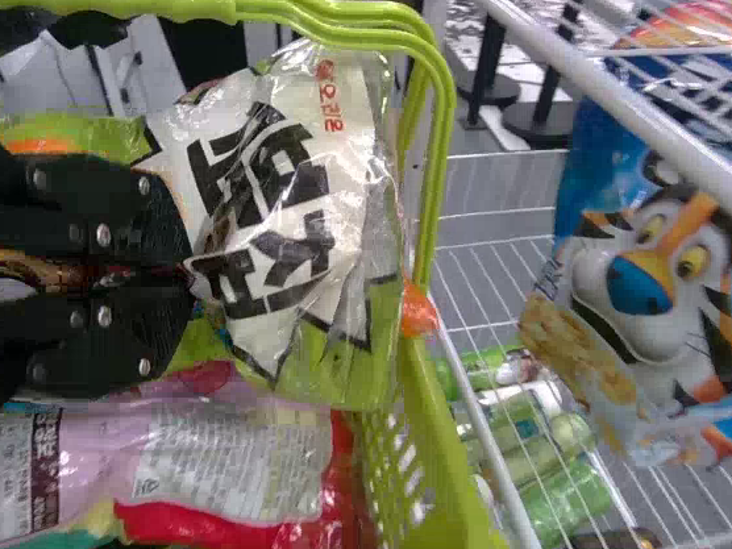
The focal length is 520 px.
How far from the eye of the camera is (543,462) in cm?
62.5

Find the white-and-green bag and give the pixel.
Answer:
(298, 212)

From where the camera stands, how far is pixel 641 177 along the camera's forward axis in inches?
14.49

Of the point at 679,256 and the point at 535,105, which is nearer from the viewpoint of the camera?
the point at 679,256

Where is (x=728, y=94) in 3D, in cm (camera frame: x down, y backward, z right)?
(-11.9, -33.5, 23.7)

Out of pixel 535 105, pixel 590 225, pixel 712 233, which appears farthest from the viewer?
pixel 535 105

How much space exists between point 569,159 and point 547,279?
0.104m

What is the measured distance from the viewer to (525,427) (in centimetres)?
64.3

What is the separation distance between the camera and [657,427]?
1.183 feet

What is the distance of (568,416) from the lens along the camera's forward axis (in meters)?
0.668

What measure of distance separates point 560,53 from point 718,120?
157 millimetres

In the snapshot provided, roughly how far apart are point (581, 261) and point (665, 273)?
68 mm

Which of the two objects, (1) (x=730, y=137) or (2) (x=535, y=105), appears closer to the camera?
(1) (x=730, y=137)

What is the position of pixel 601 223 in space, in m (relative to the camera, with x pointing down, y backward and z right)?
(-0.040, -0.396, 0.180)

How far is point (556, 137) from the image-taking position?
210.1 centimetres

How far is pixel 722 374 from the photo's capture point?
12.56 inches

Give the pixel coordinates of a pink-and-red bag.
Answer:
[224,475]

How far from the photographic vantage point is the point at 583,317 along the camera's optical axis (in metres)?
0.402

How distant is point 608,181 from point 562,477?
39.1 cm
